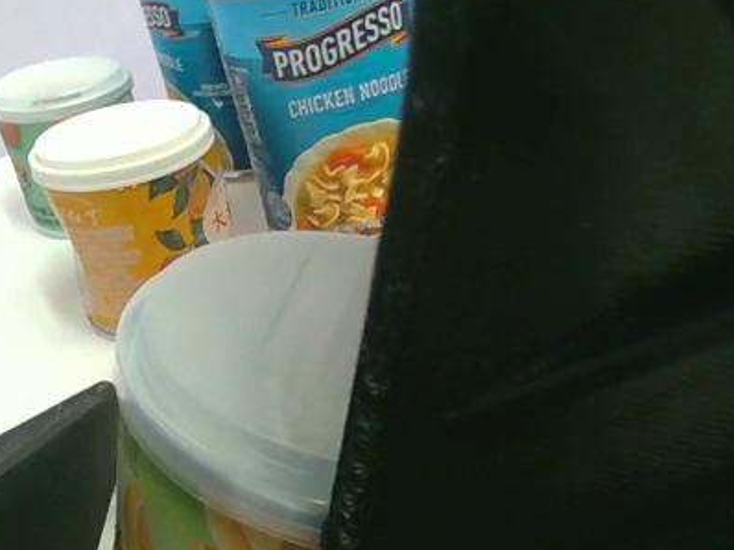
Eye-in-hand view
Operator: By how much, and which way, is the pale-lidded can @ column 236, row 344 off to the side of the gripper (inches)?
Robot: 0.4 to the left
Operator: The soup can @ column 310, row 15: still ahead of the fingertips after they advance 4 inches in the direction they face? Yes or no?
Robot: yes
